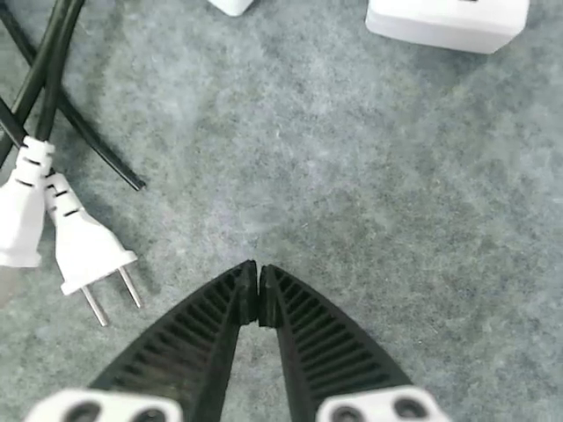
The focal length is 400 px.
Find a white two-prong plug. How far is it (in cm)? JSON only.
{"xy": [88, 254], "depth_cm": 13.1}
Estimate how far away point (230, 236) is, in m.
0.145
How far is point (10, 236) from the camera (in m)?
0.121
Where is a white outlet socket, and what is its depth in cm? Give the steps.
Pixel: (449, 23)
Edge pixels: (366, 26), (524, 26)
Apparent span = 524 - 366 = 158 px
Real span ≈ 5.1 cm
Depth = focal length * real span / apparent span = 400 * 5.1 / 158 = 12.9 cm
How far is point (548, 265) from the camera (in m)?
0.158
